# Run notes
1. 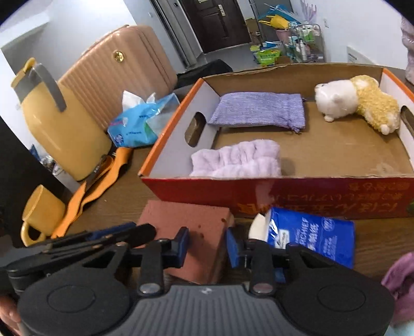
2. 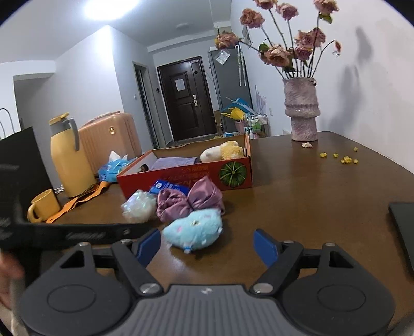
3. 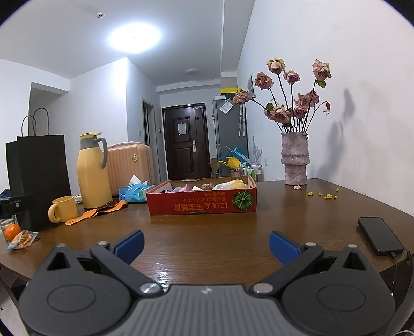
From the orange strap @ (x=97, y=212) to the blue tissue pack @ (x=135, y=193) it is 0.172 m.
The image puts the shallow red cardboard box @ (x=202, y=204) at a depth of 0.545 m.
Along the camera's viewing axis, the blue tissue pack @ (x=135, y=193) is 0.721 m out.
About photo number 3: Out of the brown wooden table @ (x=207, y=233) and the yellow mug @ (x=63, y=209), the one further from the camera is the yellow mug.
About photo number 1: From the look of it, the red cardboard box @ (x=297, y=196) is 0.133 m from the camera.
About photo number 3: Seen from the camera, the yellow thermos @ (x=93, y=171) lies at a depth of 0.670 m.
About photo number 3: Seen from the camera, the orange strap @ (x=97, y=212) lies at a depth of 0.610 m.
